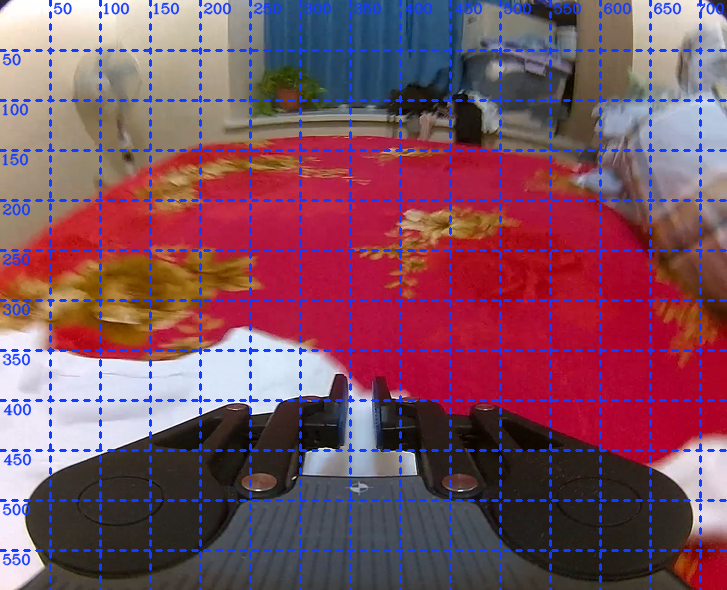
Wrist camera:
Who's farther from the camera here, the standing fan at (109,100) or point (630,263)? The standing fan at (109,100)
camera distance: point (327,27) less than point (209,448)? Nope
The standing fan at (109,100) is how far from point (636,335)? Roughly 210.5 cm
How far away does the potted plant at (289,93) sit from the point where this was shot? Roughly 174.2 cm
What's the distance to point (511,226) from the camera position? Roughly 52.2 cm
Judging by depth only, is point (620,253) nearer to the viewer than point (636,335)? Nope
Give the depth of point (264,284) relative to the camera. Roughly 35.4 cm
